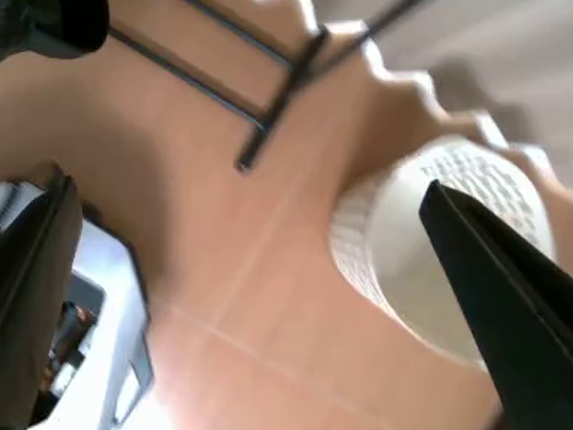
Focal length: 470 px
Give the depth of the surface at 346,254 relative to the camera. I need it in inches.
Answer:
~43 inches
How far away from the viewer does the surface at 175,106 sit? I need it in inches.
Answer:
~45 inches
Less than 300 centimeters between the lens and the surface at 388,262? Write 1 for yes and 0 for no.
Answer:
1
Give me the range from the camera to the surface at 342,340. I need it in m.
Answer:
~1.29 meters
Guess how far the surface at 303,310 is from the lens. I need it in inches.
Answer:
~49 inches
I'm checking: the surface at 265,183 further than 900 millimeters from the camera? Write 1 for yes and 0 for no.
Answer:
1
